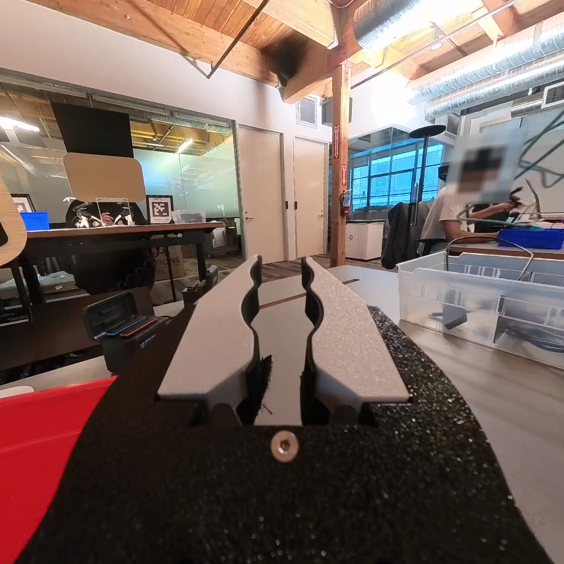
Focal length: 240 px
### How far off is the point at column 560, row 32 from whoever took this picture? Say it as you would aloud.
two hundred seventy-nine centimetres

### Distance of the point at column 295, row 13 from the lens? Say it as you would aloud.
two hundred sixty-nine centimetres

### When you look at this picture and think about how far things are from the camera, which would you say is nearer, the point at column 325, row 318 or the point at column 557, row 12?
the point at column 325, row 318

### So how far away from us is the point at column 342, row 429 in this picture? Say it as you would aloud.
five centimetres

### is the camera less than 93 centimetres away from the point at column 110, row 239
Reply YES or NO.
NO

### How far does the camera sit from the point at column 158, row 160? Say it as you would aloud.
three hundred thirty-three centimetres

